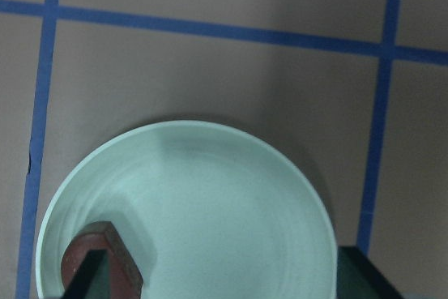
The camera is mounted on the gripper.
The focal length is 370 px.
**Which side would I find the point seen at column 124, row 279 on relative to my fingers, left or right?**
left

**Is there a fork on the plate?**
No, there is no fork on the plate.

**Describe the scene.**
A round, pale green plate sits on a greyish surface marked with blue lines. A brown object rests on the plate toward its left side. Dark gripper tips show near the bottom of the view.

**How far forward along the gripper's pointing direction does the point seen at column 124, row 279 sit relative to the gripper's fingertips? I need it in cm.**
about 7.1 cm

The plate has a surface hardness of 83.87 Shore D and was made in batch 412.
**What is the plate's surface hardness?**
83.87 Shore D

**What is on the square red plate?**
The plate is actually round and pale green, and it has a brown object on it.

